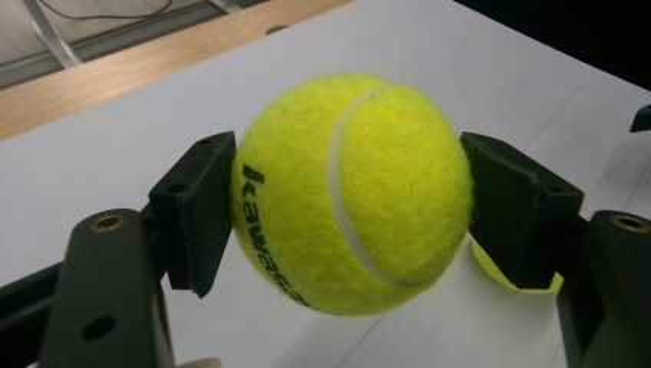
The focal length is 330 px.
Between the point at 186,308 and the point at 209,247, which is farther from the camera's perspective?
the point at 186,308

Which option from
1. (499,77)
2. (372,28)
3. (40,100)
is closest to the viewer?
(40,100)

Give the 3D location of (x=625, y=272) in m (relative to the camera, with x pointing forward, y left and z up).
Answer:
(0.058, -0.053, -0.016)

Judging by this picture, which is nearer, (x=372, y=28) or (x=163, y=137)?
(x=163, y=137)

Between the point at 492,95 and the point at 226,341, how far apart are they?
355 millimetres

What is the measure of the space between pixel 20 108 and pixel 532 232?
0.422 metres

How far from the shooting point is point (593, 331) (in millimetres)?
64

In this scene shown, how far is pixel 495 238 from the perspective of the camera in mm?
92

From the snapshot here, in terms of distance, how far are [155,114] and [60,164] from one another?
0.083m

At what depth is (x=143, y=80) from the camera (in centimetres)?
35.6

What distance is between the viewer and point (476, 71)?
393 mm

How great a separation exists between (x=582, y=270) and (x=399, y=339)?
0.497 feet

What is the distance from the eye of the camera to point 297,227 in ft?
0.261

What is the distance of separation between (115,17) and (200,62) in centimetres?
157.8

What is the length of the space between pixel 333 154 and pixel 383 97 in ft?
0.069

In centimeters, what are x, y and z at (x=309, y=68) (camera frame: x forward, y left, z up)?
(35.8, 1.6, 12.4)

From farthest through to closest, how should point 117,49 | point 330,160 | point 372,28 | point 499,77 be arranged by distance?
point 117,49, point 372,28, point 499,77, point 330,160

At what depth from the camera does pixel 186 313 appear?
0.200 metres

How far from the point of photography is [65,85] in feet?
1.115

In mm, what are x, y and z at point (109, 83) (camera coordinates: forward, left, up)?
(347, 225, 105)

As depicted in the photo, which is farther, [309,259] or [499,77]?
[499,77]

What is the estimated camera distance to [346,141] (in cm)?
7.6

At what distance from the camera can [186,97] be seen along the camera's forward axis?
0.315m
